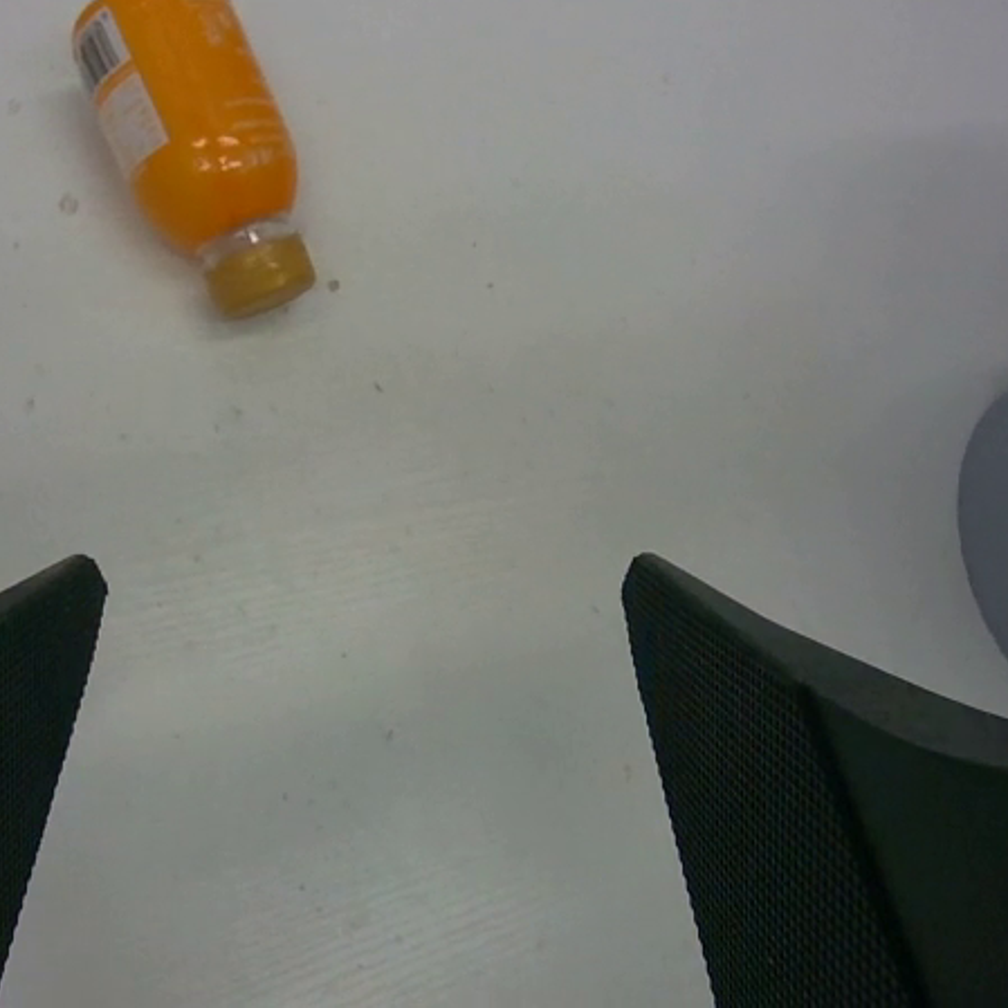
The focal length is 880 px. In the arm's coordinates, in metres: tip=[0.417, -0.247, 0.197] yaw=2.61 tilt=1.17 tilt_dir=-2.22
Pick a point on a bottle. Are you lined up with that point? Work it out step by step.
Bottle: pixel (189, 115)
Spot straight below the gripper: (235, 693)
Offset right in the picture ~ -0.035 m
Offset up in the picture ~ 0.188 m
Picture right, in the arm's axes = (cos(yaw), sin(yaw)) = (cos(2.61), sin(2.61)) = (-0.862, 0.507)
Picture up, in the arm's axes = (-sin(yaw), cos(yaw)) = (-0.507, -0.862)
Move = offset right * picture right + offset up * picture up = -0.035 * (-0.862, 0.507) + 0.188 * (-0.507, -0.862) = (-0.065, -0.180) m
Target = tip + move = (0.417, -0.247) + (-0.065, -0.180) = (0.352, -0.427) m
Length of the move = sqrt((-0.065)**2 + (-0.180)**2) = 0.191 m
Lined up (within 0.02 m)? 0.191 >= 0.02, so no
